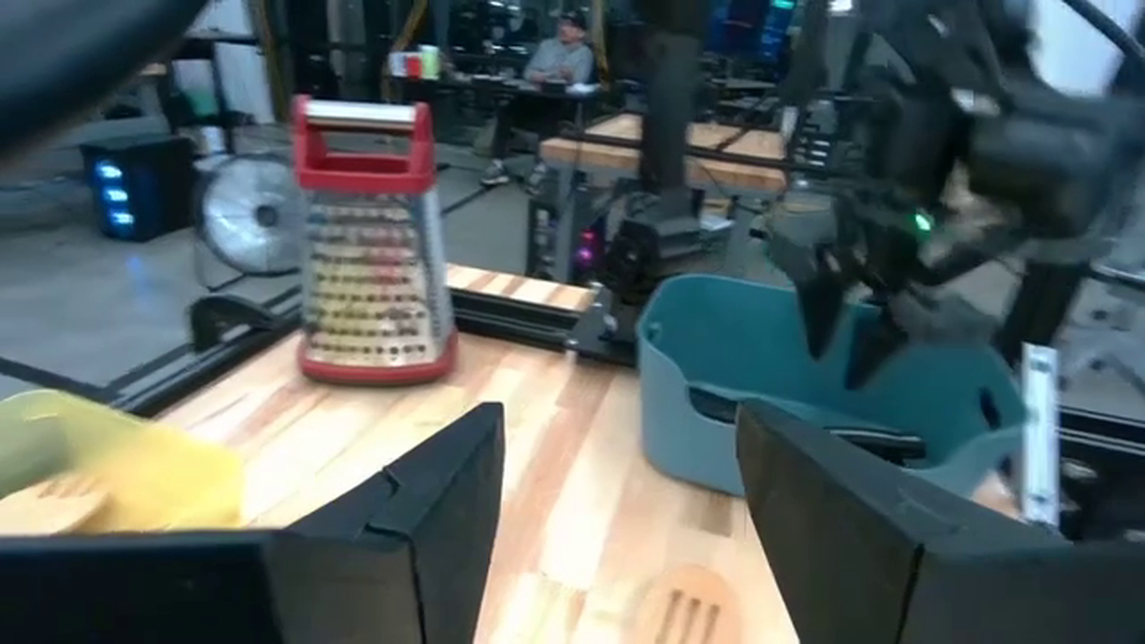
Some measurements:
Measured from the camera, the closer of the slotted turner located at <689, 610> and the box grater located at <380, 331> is the slotted turner.
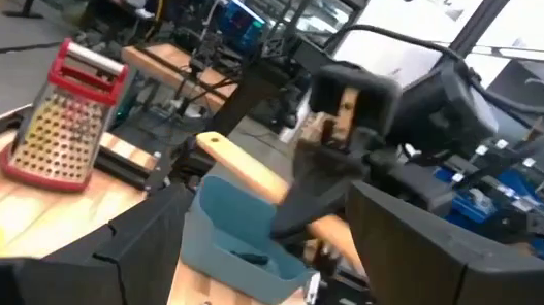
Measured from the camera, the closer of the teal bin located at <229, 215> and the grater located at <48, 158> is the grater.
